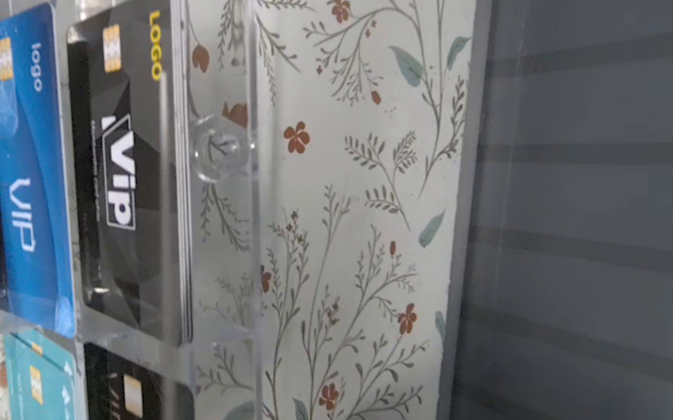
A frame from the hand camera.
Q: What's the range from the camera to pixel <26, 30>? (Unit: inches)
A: about 4.7 in
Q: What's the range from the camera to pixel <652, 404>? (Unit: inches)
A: about 14.1 in
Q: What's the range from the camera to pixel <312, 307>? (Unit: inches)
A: about 11.6 in
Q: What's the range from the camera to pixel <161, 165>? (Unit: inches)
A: about 4.8 in
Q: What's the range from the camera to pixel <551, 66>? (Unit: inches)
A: about 15.7 in
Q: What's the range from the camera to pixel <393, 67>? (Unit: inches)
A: about 12.8 in
